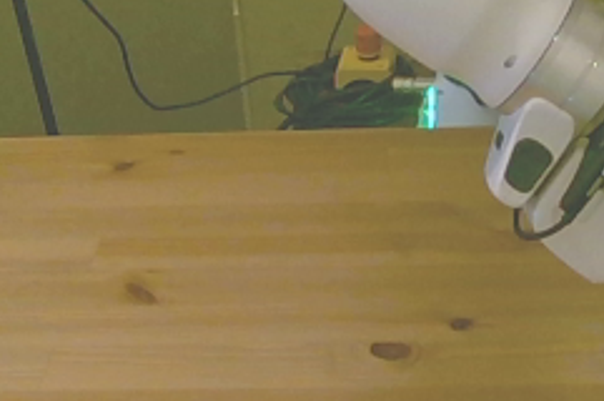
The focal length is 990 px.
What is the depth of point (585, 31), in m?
0.555
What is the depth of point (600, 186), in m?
0.598
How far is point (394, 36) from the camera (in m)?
0.574
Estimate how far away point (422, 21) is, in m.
0.556
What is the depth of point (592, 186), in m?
0.598
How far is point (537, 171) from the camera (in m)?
0.580
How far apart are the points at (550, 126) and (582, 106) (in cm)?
2.1
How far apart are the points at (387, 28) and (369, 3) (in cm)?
1.8
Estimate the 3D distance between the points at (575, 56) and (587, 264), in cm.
13.2
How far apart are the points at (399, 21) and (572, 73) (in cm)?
10.1
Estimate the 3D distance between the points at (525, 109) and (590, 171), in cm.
6.1
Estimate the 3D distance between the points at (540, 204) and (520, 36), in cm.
10.3
